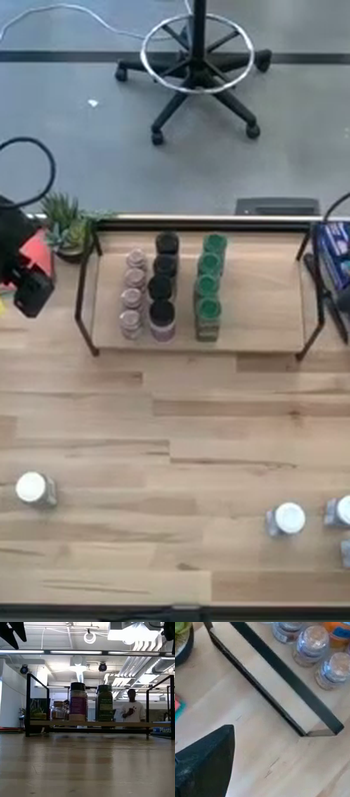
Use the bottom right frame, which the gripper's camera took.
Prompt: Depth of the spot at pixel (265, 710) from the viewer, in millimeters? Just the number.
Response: 387

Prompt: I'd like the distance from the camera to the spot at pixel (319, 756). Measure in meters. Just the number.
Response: 0.381

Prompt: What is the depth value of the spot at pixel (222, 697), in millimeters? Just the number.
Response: 388

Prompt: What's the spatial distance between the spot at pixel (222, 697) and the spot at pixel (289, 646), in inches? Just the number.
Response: 4.9

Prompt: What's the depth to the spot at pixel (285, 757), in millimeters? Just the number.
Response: 379

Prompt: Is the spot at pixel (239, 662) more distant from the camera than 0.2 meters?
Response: Yes

